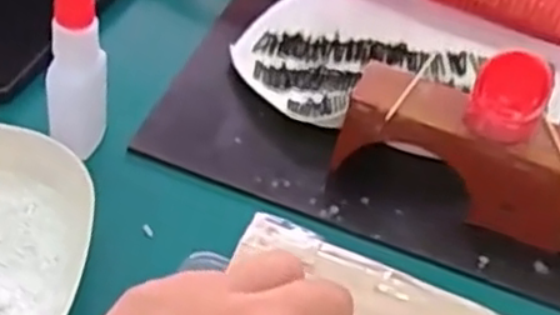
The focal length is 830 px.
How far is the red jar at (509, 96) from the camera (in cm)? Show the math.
Opposite edges: (529, 51), (494, 140)
Real size ≈ 4.3 cm
Size in pixels = √((529 − 494)² + (140 − 51)²) = 96 px
Depth = focal length × real size / size in pixels = 830 × 4.3 / 96 = 37.2 cm
